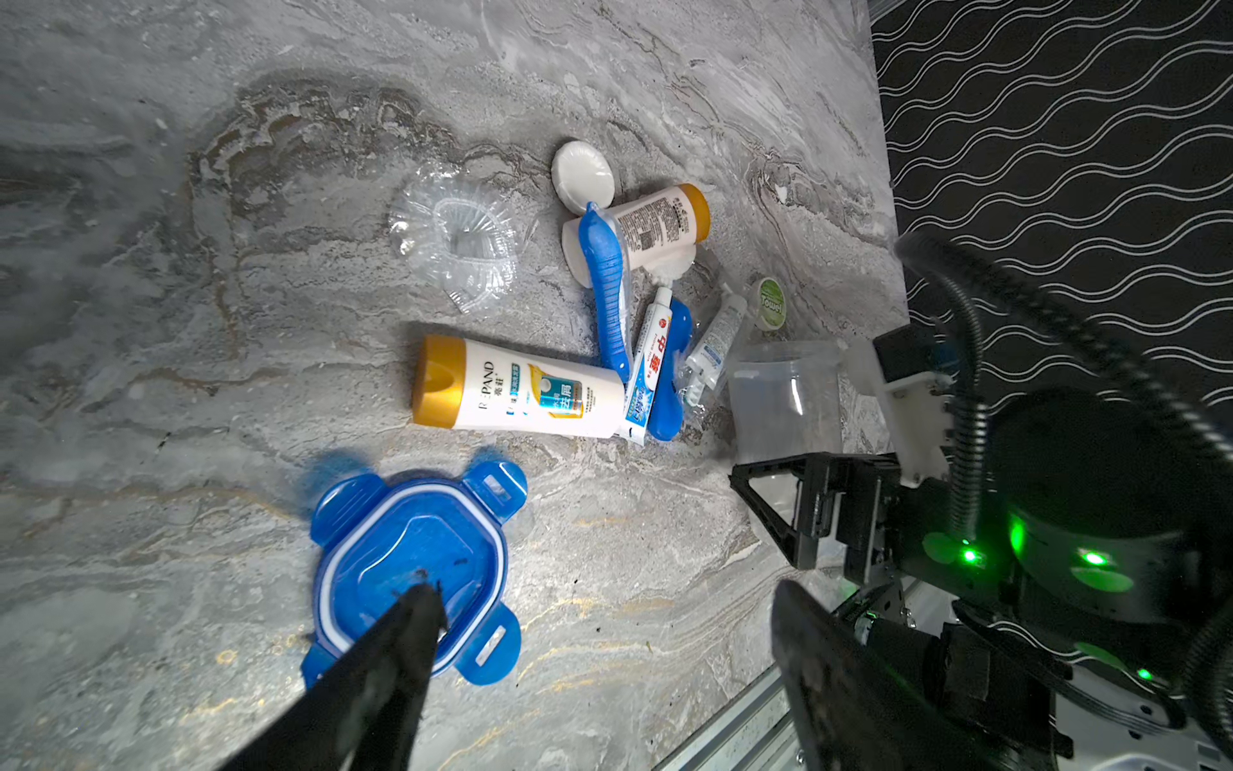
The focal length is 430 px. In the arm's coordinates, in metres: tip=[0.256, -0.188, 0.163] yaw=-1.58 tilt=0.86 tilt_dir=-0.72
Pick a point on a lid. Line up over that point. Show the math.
Lid: pixel (421, 534)
Going straight down, the gripper lands at: (425, 512)
Offset right in the picture ≈ 0.000 m
Offset up in the picture ≈ -0.010 m
Picture right, in the arm's axes = (cos(yaw), sin(yaw)) = (cos(-1.58), sin(-1.58)) = (-0.009, -1.000)
Picture up, in the arm's axes = (-sin(yaw), cos(yaw)) = (1.000, -0.009)
Move = offset right × picture right + offset up × picture up = 0.000 × (-0.009, -1.000) + (-0.010) × (1.000, -0.009) = (-0.010, 0.000) m
Goal = tip + move = (0.256, -0.188) + (-0.010, 0.000) = (0.246, -0.188) m
Distance to move = √((-0.010)² + 0.000²) = 0.010 m
Lined up before the move (within 0.02 m)? 0.010 < 0.02, so yes
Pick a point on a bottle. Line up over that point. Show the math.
Bottle: pixel (481, 387)
Going straight down, the gripper lands at: (425, 512)
Offset right in the picture ≈ 0.018 m
Offset up in the picture ≈ 0.057 m
Picture right, in the arm's axes = (cos(yaw), sin(yaw)) = (cos(-1.58), sin(-1.58)) = (-0.009, -1.000)
Picture up, in the arm's axes = (-sin(yaw), cos(yaw)) = (1.000, -0.009)
Move = offset right × picture right + offset up × picture up = 0.018 × (-0.009, -1.000) + 0.057 × (1.000, -0.009) = (0.057, -0.019) m
Goal = tip + move = (0.256, -0.188) + (0.057, -0.019) = (0.313, -0.207) m
Distance to move = √(0.057² + (-0.019)²) = 0.060 m
Lined up before the move (within 0.02 m)? 0.060 ≥ 0.02, so no
